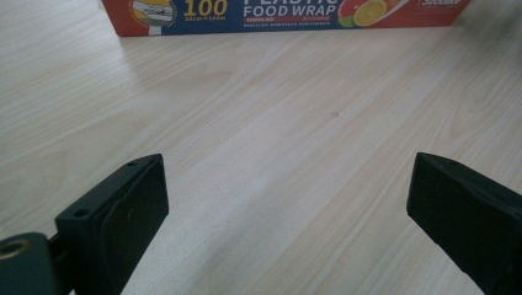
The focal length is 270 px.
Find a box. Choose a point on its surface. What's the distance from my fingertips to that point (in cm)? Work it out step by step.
Where the fingertips would meet: at (283, 165), depth: about 11.4 cm
Box: at (142, 17), depth: about 21.9 cm
Ahead = object depth - fingertip depth = 21.9 - 11.4 = 10.5 cm
Right of the fingertips: about -10.8 cm
Down from the fingertips: about -11.5 cm
Distance = sqrt(ahead^2 + right^2 + down^2) = sqrt(10.5^2 + (-10.8)^2 + (-11.5)^2) = 19.0 cm
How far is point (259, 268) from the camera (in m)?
0.157
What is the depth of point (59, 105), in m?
0.194
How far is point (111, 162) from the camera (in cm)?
17.8
